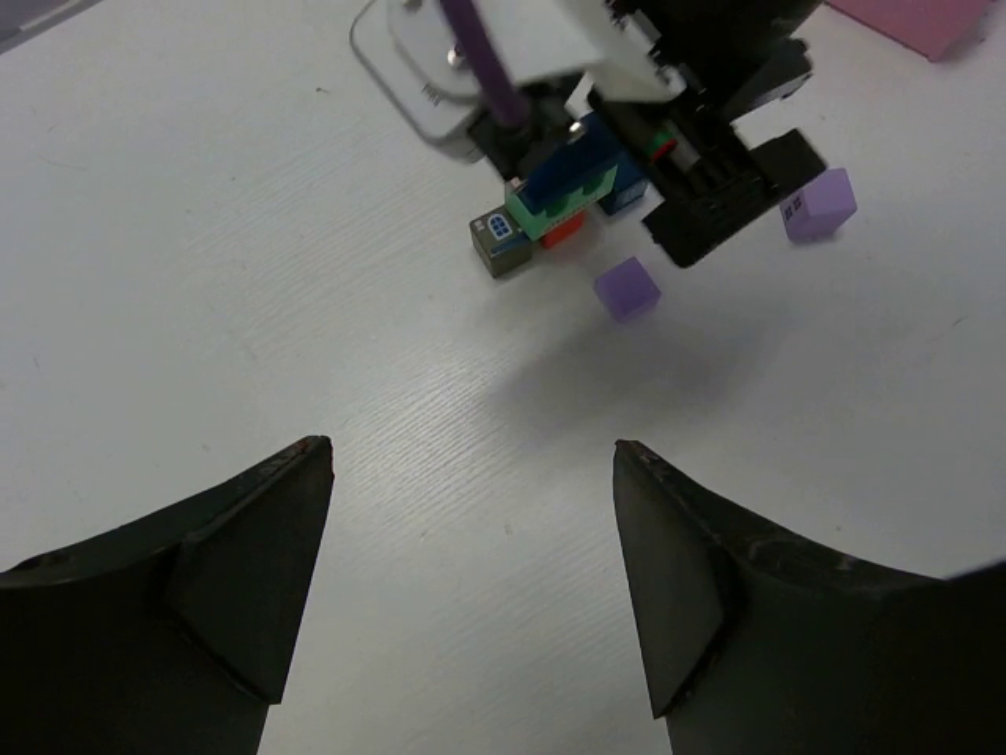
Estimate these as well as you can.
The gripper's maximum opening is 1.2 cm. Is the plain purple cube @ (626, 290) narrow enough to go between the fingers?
no
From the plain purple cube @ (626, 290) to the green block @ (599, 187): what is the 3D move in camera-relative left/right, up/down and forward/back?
left by 1.9 cm, up by 5.6 cm and back by 1.8 cm
